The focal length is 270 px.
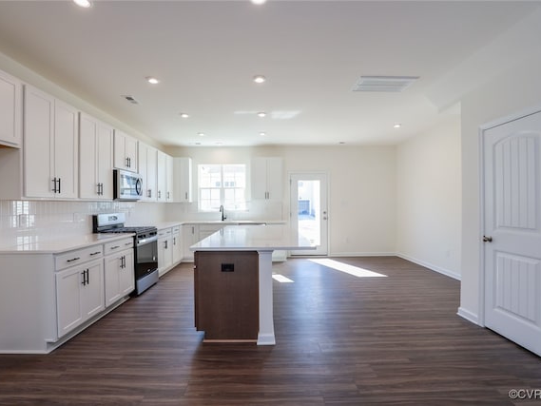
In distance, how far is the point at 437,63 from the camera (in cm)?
270

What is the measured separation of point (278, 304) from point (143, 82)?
3067mm

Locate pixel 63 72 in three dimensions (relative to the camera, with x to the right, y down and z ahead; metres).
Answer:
(-2.14, -1.34, 2.76)

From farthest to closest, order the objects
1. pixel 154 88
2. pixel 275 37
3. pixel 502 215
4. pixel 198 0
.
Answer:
pixel 154 88 > pixel 502 215 > pixel 275 37 > pixel 198 0

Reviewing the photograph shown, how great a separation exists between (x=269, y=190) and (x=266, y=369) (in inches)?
176

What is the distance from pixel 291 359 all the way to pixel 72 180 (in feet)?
9.39

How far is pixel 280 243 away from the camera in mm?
2483

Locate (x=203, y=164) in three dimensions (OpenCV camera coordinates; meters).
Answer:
(-1.62, -0.92, 6.56)

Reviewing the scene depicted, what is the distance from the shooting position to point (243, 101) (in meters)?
3.57

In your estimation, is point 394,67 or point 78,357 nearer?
point 78,357

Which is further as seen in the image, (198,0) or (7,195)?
(7,195)

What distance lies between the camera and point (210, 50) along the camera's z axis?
2394 mm

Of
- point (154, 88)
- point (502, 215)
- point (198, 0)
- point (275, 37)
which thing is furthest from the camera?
point (154, 88)

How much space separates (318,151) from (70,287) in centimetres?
547

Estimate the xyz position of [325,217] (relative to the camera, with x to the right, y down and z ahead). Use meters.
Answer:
(1.32, 0.34, 6.58)

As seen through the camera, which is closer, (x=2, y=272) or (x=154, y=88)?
(x=2, y=272)

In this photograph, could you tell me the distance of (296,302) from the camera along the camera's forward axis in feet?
11.5

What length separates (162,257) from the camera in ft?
15.7

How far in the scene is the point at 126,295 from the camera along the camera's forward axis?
3.62 m

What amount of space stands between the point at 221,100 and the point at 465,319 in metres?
3.85

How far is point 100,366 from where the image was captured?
2147 mm

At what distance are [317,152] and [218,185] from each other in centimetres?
252

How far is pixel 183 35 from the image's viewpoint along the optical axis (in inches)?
85.9
